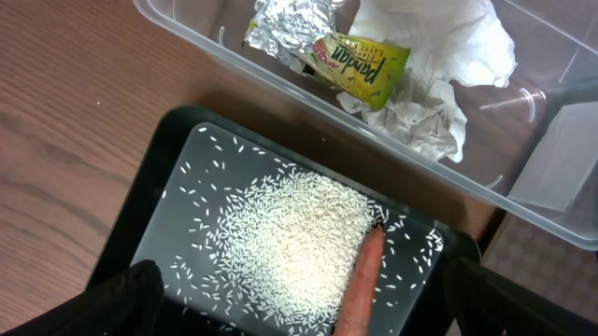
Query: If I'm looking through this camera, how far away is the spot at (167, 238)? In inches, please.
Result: approximately 10.4 inches
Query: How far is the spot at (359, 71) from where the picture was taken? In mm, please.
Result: approximately 240 millimeters
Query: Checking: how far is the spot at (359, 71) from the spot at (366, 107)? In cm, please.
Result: approximately 3.1 centimeters
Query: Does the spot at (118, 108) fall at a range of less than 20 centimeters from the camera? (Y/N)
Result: N
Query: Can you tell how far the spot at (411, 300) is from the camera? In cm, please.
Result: approximately 27.3 centimeters
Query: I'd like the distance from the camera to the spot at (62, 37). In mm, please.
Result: approximately 257 millimeters
